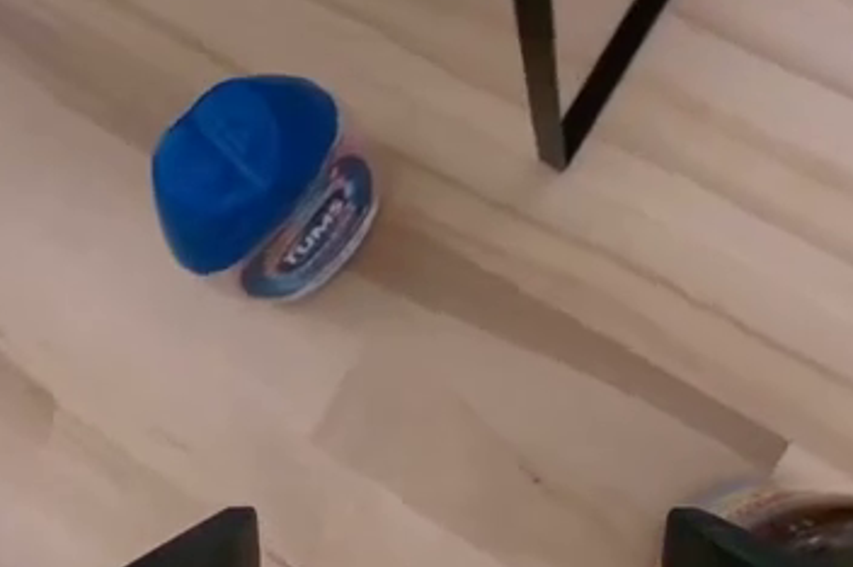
Fingertips to the blue bottle, what's the distance? Use millimeters. Tell me briefly.
Answer: Straight-line range from the fingertips to the blue bottle: 157 millimetres.
